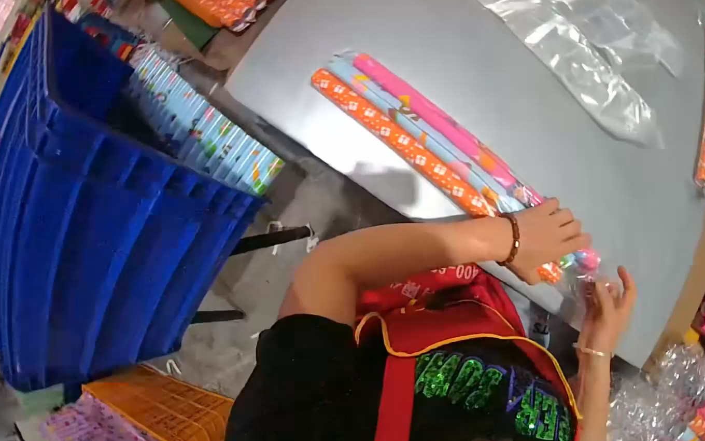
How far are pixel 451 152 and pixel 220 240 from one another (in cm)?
40.1

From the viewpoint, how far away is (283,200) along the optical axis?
1121 millimetres

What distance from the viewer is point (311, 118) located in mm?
1438

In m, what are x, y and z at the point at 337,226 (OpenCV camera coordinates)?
(-0.048, 0.019, 1.045)

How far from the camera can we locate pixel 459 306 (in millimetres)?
480

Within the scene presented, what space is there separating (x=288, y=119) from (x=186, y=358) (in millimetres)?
1266

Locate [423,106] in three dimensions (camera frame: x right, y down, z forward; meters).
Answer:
(0.095, -0.160, 0.418)

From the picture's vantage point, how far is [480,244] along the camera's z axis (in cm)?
33.4

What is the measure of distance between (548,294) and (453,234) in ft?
0.62

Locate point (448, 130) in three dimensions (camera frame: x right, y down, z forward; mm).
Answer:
(127, -121, 403)

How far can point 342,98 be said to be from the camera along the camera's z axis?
1.493 feet

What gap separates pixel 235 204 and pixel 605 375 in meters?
0.59

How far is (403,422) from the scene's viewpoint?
190 mm

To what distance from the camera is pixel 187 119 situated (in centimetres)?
60.1

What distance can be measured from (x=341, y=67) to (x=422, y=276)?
363mm

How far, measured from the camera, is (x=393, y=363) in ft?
0.84

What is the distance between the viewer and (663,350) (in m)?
0.31
